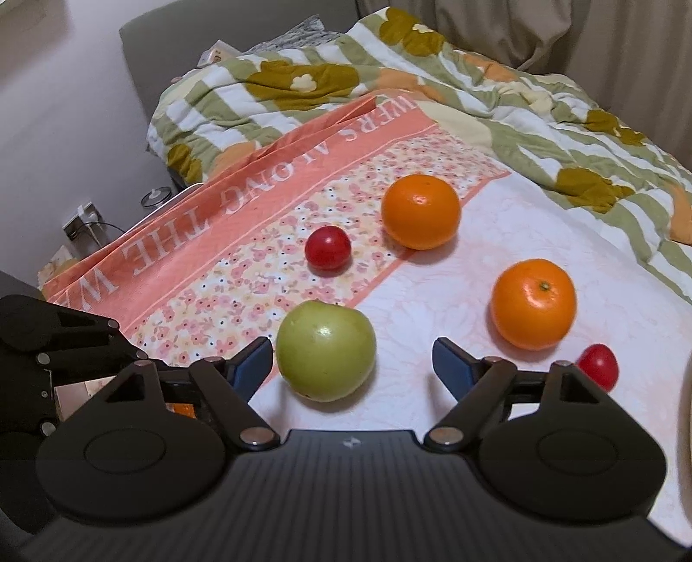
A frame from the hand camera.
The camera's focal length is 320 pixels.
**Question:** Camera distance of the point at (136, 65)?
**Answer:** ~75.8 centimetres

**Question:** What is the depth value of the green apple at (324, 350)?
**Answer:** ~15.1 centimetres

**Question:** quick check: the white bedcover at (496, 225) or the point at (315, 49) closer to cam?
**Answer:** the white bedcover at (496, 225)

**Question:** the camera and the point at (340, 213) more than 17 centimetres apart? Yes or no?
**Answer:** yes

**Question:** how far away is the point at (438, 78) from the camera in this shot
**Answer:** ~78.4 centimetres

